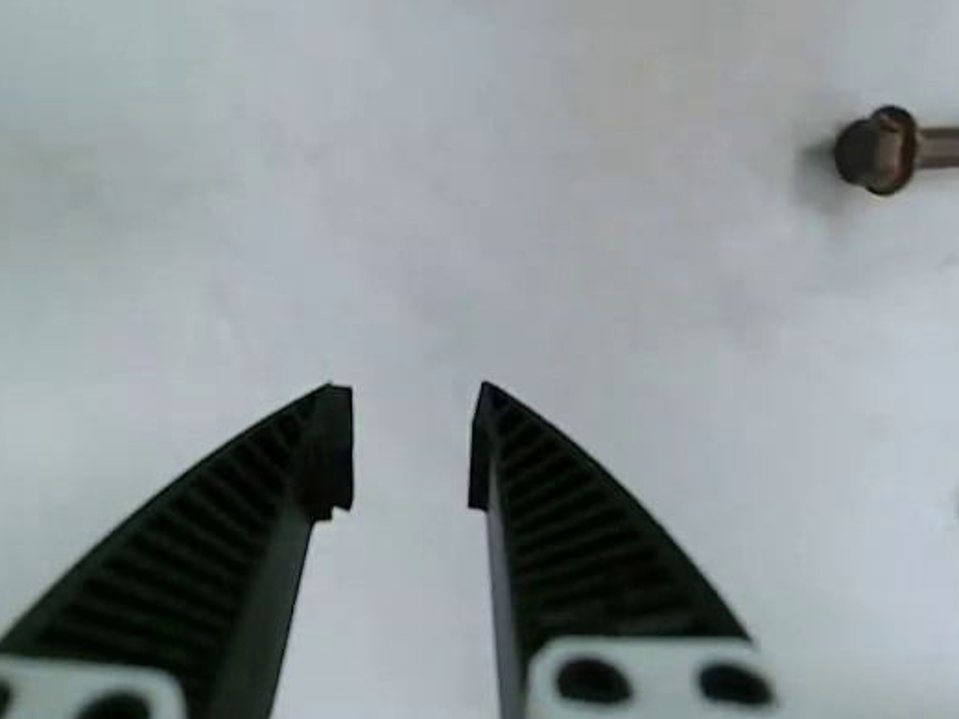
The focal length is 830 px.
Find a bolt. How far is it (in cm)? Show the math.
Location: (911, 148)
Edge pixels: (895, 106), (916, 171)
Size in pixels = √((916 - 895)² + (171 - 106)²) = 68 px
True size ≈ 1.6 cm
Distance = focal length · true size / size in pixels = 830 · 1.6 / 68 = 19.5 cm
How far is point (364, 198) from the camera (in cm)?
20.5
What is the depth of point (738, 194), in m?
0.20
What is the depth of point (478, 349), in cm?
21.0
